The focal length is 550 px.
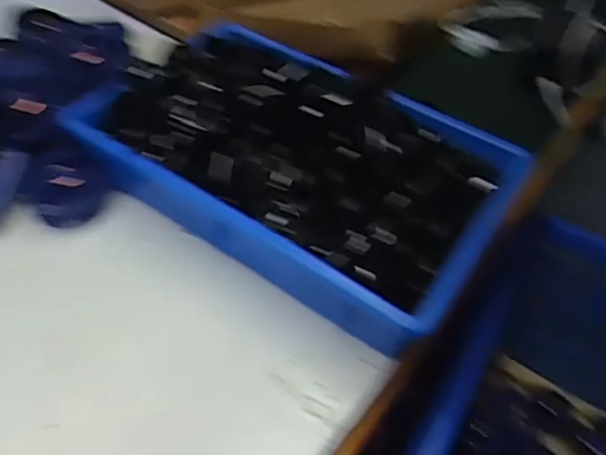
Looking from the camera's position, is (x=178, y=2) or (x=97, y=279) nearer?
(x=97, y=279)

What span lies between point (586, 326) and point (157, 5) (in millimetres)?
1138

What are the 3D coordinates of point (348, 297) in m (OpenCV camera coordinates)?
(0.039, 0.061, 0.486)

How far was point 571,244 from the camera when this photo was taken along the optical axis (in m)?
1.18

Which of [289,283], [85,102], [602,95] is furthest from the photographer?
[602,95]

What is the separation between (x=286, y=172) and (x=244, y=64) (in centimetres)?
14.8

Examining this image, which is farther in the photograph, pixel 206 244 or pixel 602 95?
pixel 602 95

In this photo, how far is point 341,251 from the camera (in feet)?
1.65

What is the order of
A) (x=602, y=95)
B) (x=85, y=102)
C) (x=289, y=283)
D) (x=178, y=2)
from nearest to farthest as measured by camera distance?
1. (x=289, y=283)
2. (x=85, y=102)
3. (x=178, y=2)
4. (x=602, y=95)

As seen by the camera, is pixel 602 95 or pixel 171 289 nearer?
pixel 171 289

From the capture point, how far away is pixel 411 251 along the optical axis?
0.52 metres

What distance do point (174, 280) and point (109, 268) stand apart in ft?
0.24

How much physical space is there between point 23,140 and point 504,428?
38.38 inches

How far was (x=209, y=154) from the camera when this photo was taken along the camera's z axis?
573 millimetres

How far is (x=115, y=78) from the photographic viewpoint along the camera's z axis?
0.64 m

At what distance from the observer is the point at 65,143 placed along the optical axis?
58.1 cm

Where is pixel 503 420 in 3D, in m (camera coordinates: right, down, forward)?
(0.391, 0.379, 1.114)

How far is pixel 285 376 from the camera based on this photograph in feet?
1.66

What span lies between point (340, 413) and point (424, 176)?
0.23 m

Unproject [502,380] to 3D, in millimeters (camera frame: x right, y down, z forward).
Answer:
(410, 315, 1174)

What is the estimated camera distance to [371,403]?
0.49 metres

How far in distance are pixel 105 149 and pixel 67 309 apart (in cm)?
17.1

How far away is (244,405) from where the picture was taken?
0.51 metres
